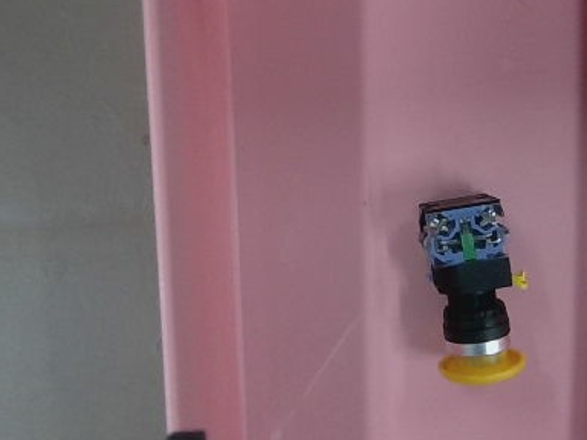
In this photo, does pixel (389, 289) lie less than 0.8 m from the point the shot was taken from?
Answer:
Yes
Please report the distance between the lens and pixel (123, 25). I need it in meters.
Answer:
0.311 m
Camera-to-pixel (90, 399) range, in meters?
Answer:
0.344 m
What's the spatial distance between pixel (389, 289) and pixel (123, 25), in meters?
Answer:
0.164 m
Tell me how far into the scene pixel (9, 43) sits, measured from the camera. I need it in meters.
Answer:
0.316 m
